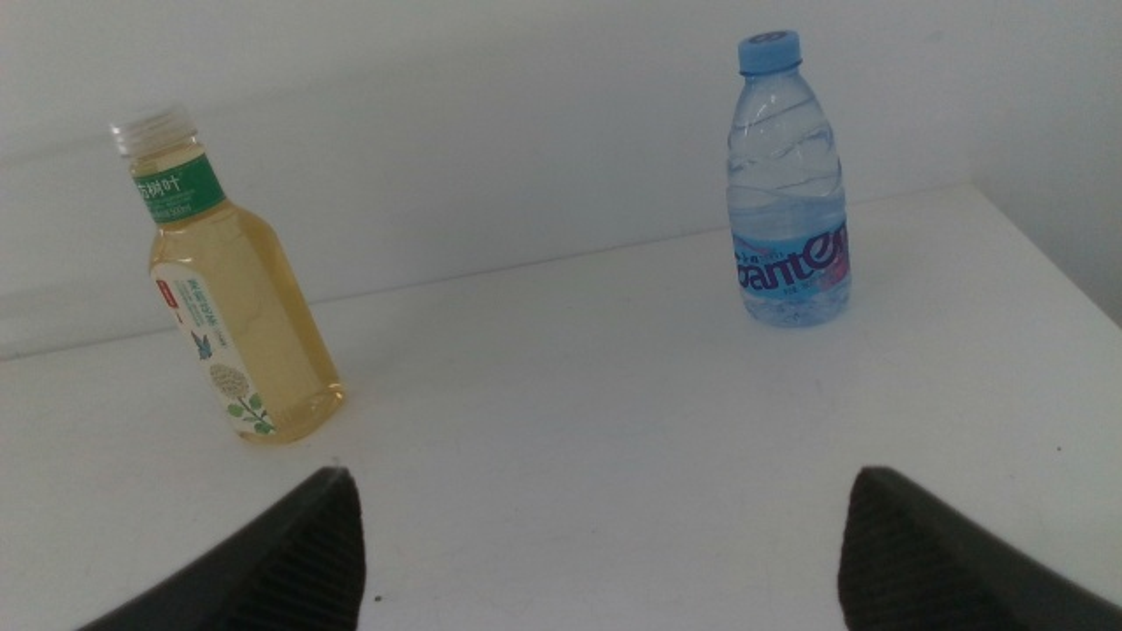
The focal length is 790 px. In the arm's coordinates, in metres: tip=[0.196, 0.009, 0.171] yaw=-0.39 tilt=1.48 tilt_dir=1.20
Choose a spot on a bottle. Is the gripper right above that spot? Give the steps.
Bottle: at (220, 270)
Where the gripper would land: below the image
Error right in the image ≈ -0.208 m
Error up in the image ≈ 0.310 m
Image right, in the arm's axes = (cos(yaw), sin(yaw)) = (cos(-0.39), sin(-0.39)) = (0.925, -0.380)
Image up, in the arm's axes = (-sin(yaw), cos(yaw)) = (0.380, 0.925)
Move = error right · image right + error up · image up = -0.208 · (0.925, -0.380) + 0.310 · (0.380, 0.925) = (-0.075, 0.366) m
New position = tip + move = (0.196, 0.009) + (-0.075, 0.366) = (0.121, 0.375) m
Distance to move = √((-0.075)² + 0.366²) = 0.374 m
Lined up (within 0.02 m)? 0.374 ≥ 0.02, so no
